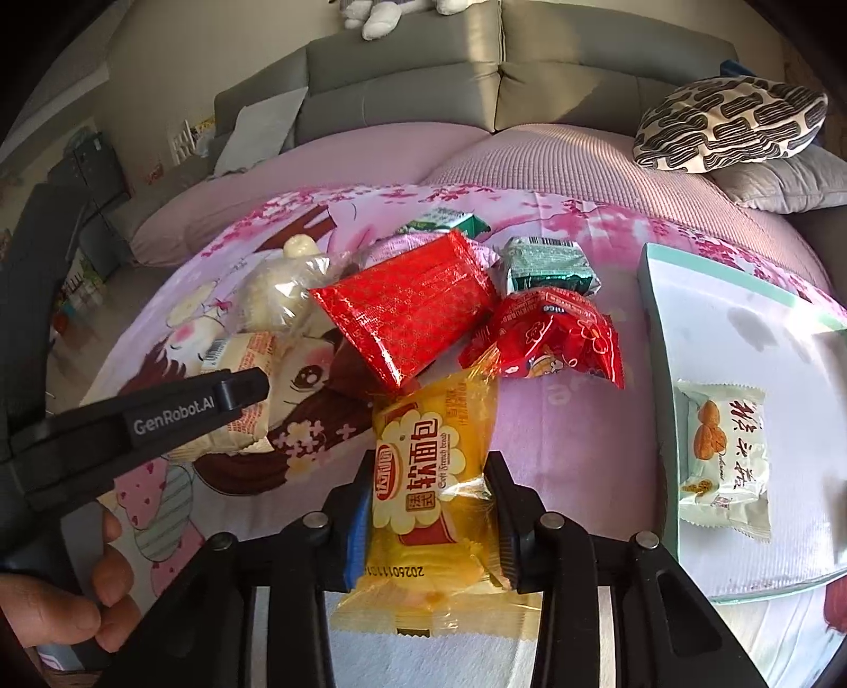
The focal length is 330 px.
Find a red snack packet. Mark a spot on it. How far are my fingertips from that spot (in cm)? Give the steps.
Where the fingertips would meet: pixel (432, 463), depth ~ 12.9 cm
Red snack packet: pixel (410, 307), depth ~ 15.5 cm
Ahead = object depth - fingertip depth = 15.5 - 12.9 = 2.6 cm
Right of the fingertips ~ -1.0 cm
Down from the fingertips ~ -6.9 cm
Total distance = sqrt(ahead**2 + right**2 + down**2) = sqrt(2.6**2 + (-1.0)**2 + (-6.9)**2) = 7.4 cm
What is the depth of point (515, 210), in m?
0.290
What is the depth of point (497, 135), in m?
0.573
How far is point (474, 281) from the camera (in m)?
0.188
